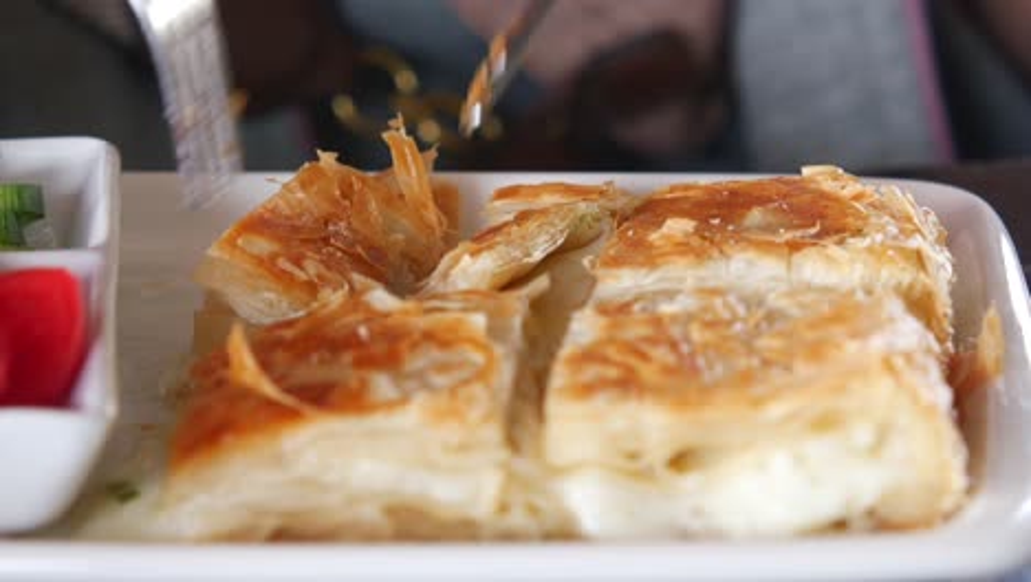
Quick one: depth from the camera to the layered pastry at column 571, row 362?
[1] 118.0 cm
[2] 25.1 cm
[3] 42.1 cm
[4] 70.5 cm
3
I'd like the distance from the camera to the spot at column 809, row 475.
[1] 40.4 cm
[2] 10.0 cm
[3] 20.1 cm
1
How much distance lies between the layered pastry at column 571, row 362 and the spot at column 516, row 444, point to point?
1.9 cm
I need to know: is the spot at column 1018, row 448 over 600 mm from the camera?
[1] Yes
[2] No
2
